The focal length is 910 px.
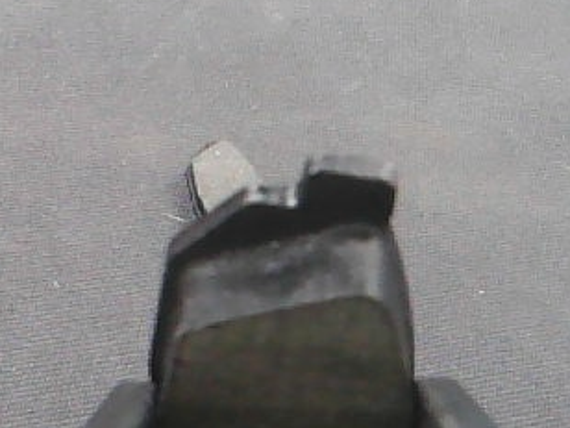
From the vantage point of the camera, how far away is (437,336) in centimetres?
40.1

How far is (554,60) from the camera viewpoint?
0.532 m

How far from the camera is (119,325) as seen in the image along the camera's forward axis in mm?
388

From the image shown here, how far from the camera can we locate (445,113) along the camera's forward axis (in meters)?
0.491

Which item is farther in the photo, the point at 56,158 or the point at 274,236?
the point at 56,158

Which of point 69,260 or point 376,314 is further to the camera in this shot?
point 69,260

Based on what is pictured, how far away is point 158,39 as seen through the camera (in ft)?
1.648

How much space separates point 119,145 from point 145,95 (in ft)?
0.126

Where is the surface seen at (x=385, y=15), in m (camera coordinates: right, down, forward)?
(0.059, -0.117, 0.539)

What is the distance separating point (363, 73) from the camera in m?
0.504

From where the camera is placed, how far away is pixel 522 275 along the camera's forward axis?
42.9 cm

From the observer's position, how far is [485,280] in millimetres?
424

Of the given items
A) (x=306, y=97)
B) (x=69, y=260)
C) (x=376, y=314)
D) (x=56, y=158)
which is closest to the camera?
(x=376, y=314)

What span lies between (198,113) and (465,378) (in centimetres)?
19.0

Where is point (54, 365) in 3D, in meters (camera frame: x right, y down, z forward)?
(-0.094, 0.062, 0.373)

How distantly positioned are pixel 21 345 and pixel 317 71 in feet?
0.727

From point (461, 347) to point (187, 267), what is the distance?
299 mm

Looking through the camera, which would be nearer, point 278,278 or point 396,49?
point 278,278

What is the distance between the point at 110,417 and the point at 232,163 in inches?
12.75

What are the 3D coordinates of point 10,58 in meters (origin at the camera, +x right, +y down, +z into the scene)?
(-0.144, -0.081, 0.479)

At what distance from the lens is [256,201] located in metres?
0.119

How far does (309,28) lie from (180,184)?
0.462ft

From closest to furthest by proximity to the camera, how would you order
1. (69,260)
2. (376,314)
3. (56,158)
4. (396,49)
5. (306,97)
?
(376,314)
(69,260)
(56,158)
(306,97)
(396,49)
